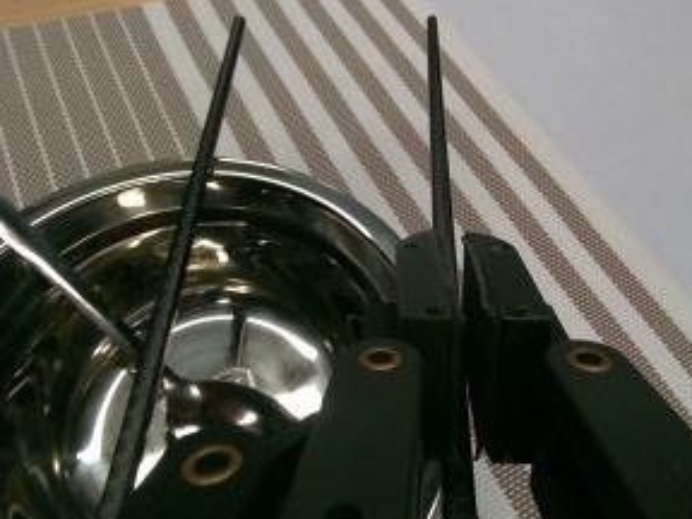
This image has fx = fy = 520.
Measured from the camera, the surface at <585, 169> is 10 inches away.
Measured from the camera, the surface at <464, 164> is 9 inches away.
Measured from the camera, the surface at <128, 70> is 10 inches away.
Measured from the camera, the surface at <58, 51> is 10 inches away.
Measured from the camera, the surface at <625, 20> is 12 inches away.
Measured from the camera, the surface at <90, 366> is 7 inches away.
The depth of the surface at <625, 123> is 10 inches.
